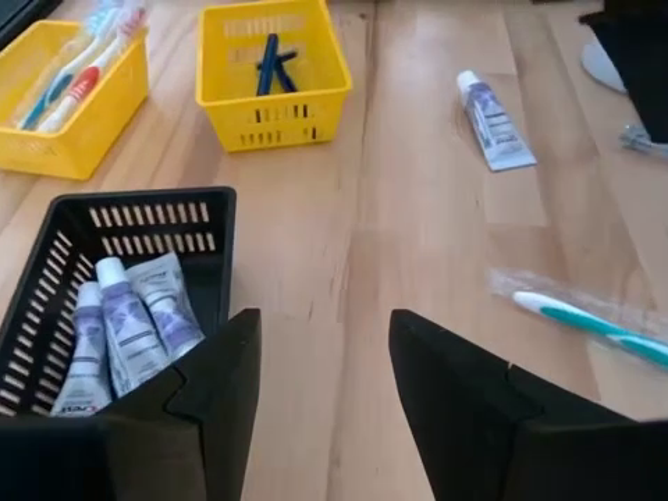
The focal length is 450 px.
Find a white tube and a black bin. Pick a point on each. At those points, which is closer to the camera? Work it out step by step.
White tube: pixel (490, 124), depth ≈ 35.6 cm
Black bin: pixel (48, 301), depth ≈ 25.0 cm
Comparison: 25.0 < 35.6
Closer: black bin
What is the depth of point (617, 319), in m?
0.264
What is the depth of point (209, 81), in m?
0.358
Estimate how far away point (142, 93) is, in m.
0.414
